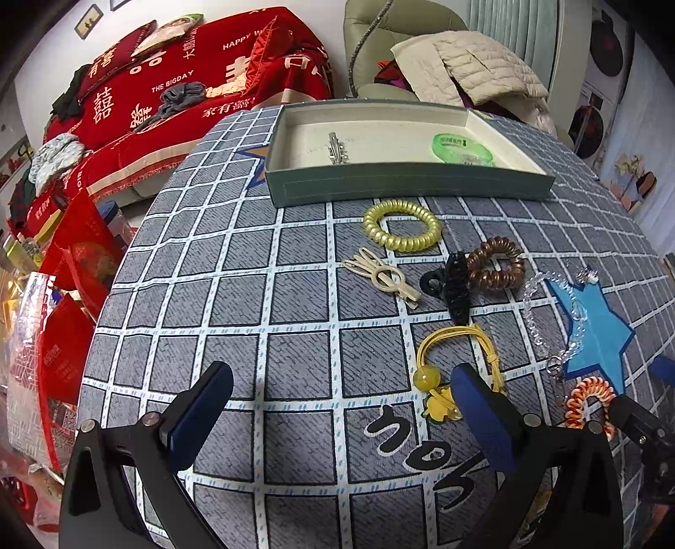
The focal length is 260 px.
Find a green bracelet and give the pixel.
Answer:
(462, 148)

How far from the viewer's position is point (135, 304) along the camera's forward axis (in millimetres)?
153

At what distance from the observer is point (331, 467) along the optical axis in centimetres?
9.9

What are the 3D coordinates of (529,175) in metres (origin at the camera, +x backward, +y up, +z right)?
(-0.186, 0.110, 0.183)

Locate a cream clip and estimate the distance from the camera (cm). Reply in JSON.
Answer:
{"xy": [382, 279], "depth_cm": 15.5}

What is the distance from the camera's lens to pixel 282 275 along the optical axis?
0.163 meters

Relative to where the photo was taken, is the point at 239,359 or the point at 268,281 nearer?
the point at 239,359

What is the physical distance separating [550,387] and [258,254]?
8.28 inches

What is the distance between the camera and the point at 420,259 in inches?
6.62

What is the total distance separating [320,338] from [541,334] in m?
0.142

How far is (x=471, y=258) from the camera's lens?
15.7 centimetres

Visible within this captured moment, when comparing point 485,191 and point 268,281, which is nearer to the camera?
point 268,281

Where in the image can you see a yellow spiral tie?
[401, 230]

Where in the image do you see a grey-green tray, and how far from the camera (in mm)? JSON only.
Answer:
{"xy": [405, 186], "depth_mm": 197}

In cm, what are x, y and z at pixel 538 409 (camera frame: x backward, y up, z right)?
(-10.4, -6.8, 11.2)

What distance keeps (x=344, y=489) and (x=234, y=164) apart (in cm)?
31.1

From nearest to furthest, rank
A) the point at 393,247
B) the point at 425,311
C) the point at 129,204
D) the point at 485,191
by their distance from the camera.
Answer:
the point at 425,311
the point at 393,247
the point at 485,191
the point at 129,204

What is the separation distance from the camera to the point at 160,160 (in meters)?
0.835

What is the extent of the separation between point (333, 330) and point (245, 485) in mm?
95

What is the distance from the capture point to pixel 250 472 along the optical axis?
9.6 cm

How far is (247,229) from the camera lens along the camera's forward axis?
0.620 feet

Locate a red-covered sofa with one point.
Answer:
[169, 93]

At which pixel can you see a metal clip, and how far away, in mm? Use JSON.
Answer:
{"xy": [338, 148], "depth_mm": 243}
